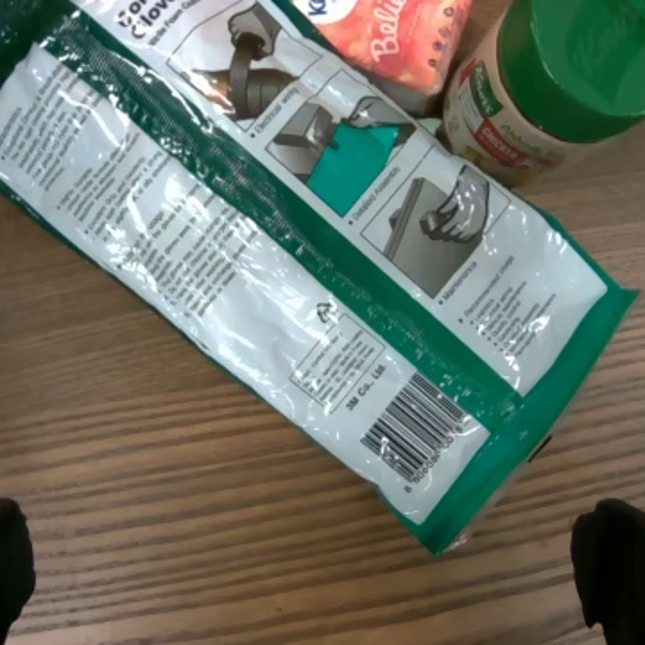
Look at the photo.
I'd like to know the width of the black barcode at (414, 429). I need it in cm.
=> It measures about 3.6 centimeters.
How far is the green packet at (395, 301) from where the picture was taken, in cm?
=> 22.4 centimeters.
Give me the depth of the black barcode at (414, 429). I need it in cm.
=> Looks like 23.1 centimeters.
